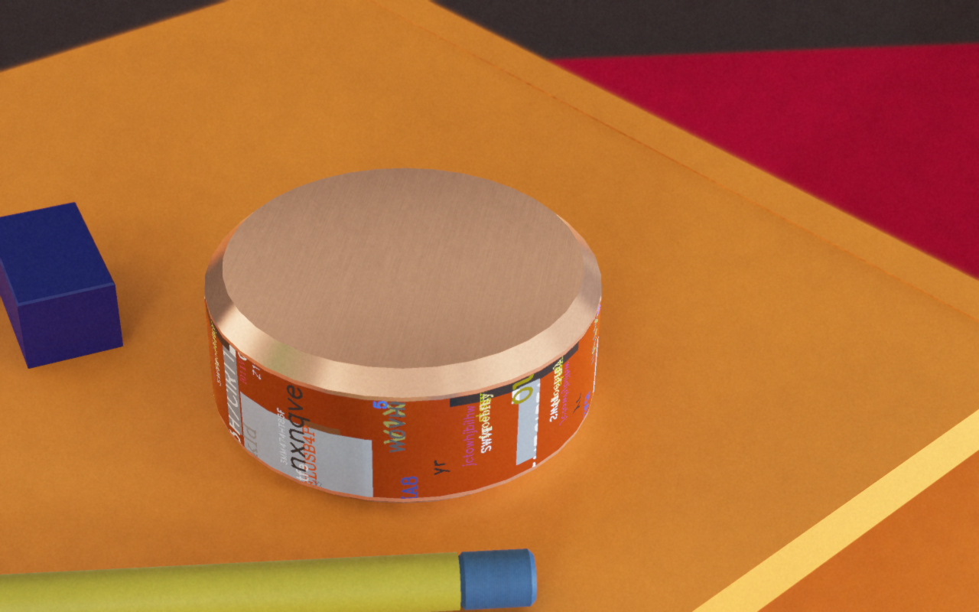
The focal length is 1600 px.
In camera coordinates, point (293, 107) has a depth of 47 centimetres.
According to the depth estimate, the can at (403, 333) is 32 centimetres from the camera.
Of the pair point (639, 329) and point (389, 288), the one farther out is point (639, 329).
